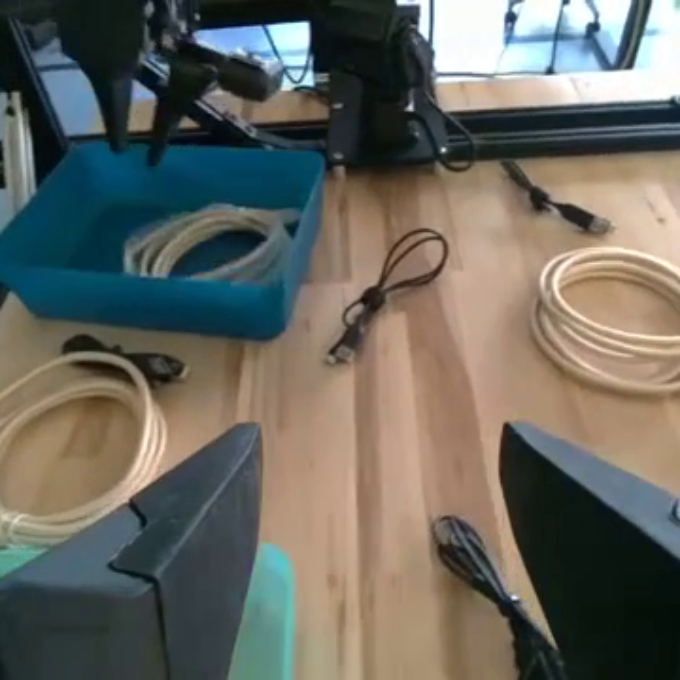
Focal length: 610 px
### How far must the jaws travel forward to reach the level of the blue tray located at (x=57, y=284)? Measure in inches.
14.5 in

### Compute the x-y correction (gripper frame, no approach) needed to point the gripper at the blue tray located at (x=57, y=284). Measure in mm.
227 mm left and 71 mm down

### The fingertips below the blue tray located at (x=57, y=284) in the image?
yes

